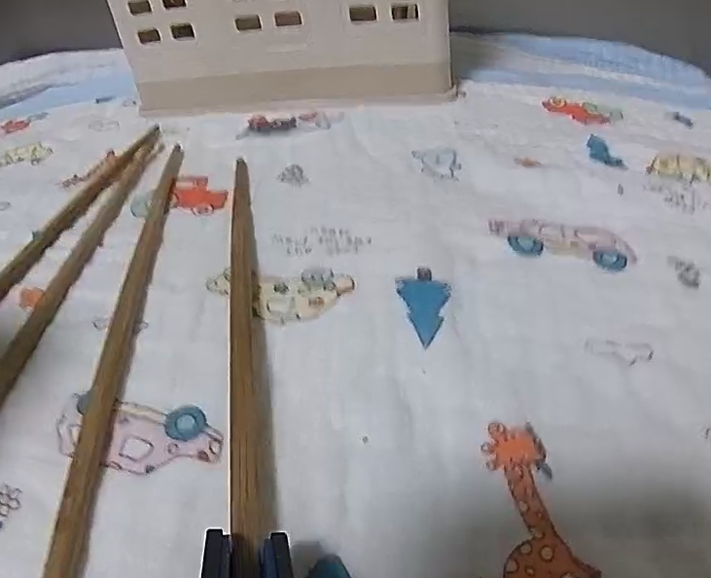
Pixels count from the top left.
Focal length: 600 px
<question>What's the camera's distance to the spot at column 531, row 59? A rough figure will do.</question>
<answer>38cm.</answer>
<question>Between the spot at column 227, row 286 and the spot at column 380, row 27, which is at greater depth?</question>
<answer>The spot at column 380, row 27.</answer>
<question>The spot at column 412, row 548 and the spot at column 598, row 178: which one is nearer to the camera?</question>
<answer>The spot at column 412, row 548.</answer>
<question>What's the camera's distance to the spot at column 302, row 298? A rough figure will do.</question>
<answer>20cm.</answer>
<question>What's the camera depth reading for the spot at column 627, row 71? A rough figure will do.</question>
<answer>38cm.</answer>
